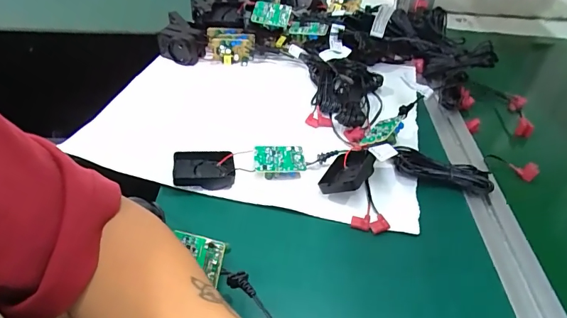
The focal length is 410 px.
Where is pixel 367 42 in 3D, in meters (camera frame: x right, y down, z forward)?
(0.115, -0.159, 0.561)

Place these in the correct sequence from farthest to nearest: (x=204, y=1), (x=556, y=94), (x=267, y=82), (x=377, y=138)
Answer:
(x=556, y=94)
(x=204, y=1)
(x=267, y=82)
(x=377, y=138)

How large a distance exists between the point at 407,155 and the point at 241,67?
29.5 centimetres

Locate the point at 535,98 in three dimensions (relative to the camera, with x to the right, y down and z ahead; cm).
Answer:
(53.2, -12.8, 87.0)

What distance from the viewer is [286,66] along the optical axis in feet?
1.971

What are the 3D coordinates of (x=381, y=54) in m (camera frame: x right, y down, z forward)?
(0.139, -0.149, 0.584)

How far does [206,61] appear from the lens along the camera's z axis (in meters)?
0.606

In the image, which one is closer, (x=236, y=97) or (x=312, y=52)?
(x=312, y=52)

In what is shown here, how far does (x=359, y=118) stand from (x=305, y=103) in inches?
6.41

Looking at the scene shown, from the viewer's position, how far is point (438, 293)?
0.325m

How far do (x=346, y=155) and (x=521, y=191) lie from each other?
0.721 metres

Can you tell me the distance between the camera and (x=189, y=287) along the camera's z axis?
23.2 centimetres

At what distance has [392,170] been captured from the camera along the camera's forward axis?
0.430 m

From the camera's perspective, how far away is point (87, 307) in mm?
249

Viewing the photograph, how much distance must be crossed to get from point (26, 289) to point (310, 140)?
47.8cm

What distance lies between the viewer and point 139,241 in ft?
0.869

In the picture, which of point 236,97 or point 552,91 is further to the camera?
point 552,91

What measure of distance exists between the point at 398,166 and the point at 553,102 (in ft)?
2.066

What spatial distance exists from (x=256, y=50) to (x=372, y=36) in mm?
170

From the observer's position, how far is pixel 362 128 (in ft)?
1.525

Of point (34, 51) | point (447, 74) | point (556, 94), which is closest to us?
point (447, 74)

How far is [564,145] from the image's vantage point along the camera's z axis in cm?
85.6

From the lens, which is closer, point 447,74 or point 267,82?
point 447,74
